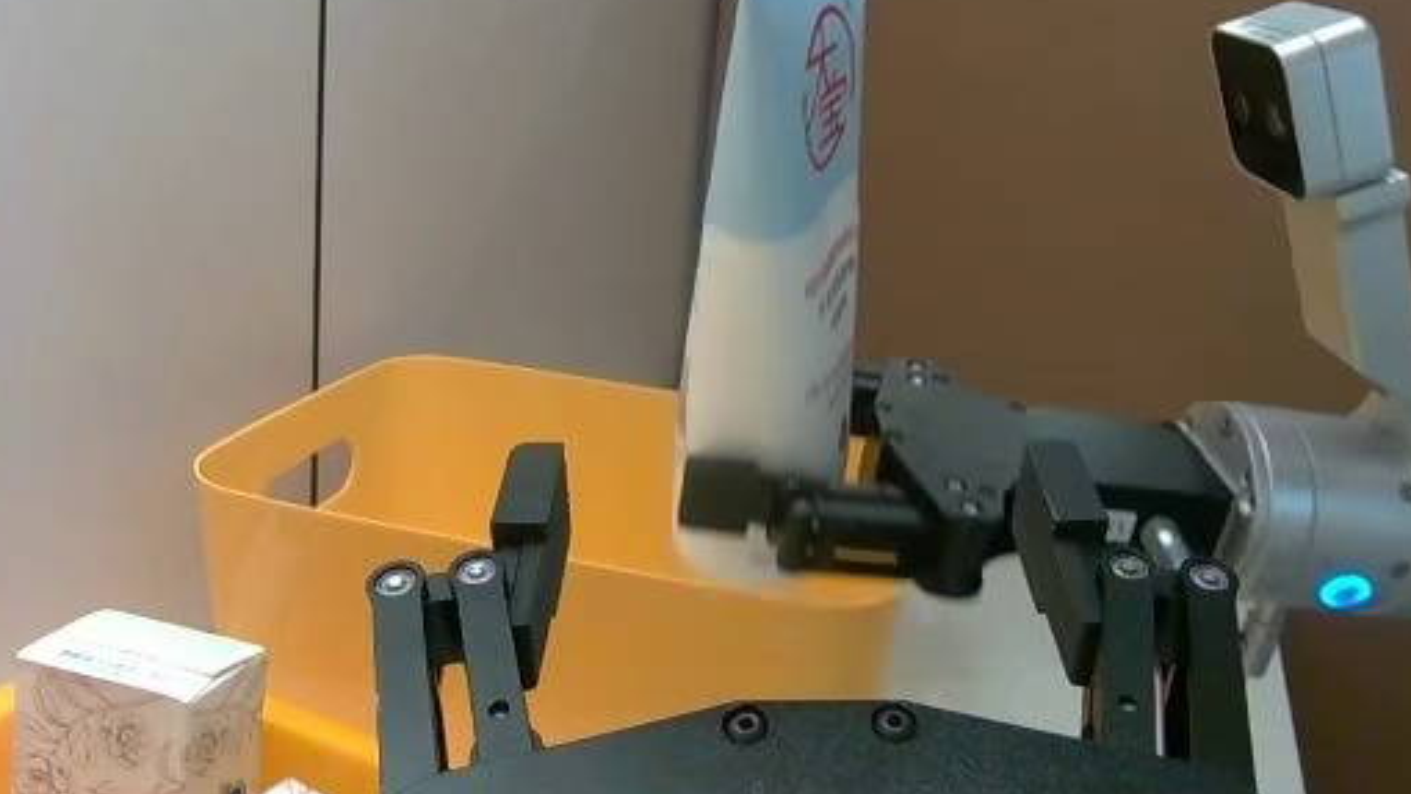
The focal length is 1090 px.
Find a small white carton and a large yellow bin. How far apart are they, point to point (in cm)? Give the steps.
Small white carton: at (136, 709), depth ≈ 32.0 cm
Large yellow bin: at (654, 643), depth ≈ 40.3 cm
Offset in the image plane ≈ 14.6 cm
Depth offset = 40.3 − 32.0 = 8.3 cm
Straight-line distance = √(offset in the image plane² + depth offset²) = √(14.6² + 8.3²) = 16.8 cm
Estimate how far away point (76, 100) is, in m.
0.413
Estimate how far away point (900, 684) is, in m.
0.613
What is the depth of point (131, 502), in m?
0.471
